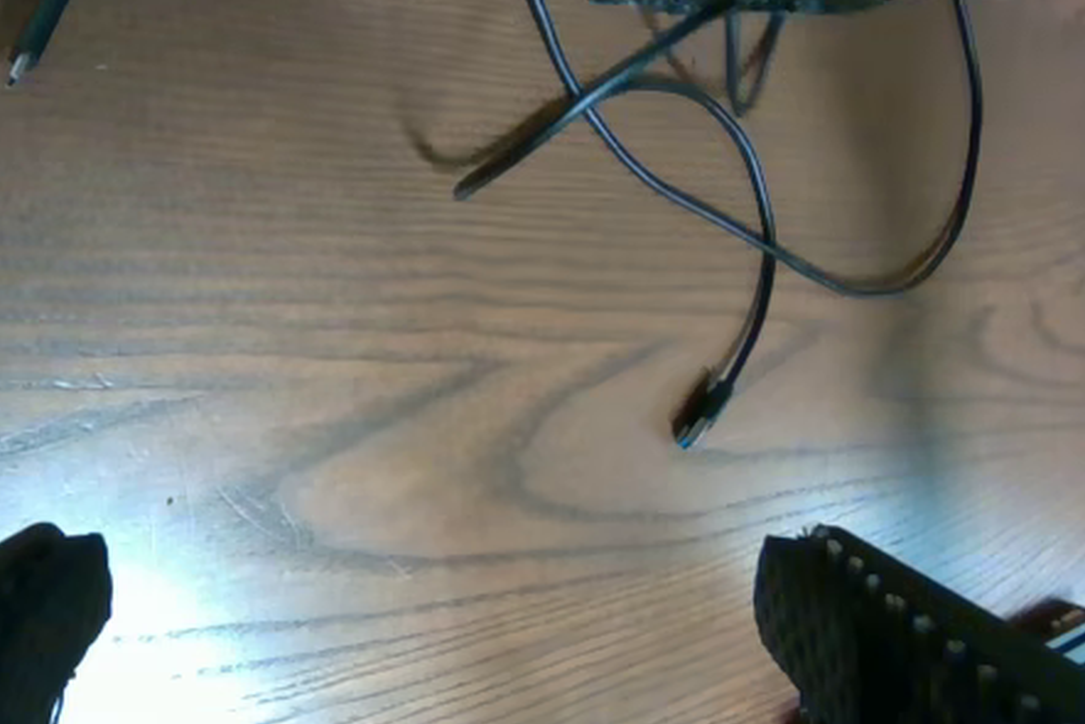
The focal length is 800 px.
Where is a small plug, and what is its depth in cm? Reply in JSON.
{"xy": [713, 391], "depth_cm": 35.8}
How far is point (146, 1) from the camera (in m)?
0.234
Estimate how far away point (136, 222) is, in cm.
23.5
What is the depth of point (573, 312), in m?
0.319
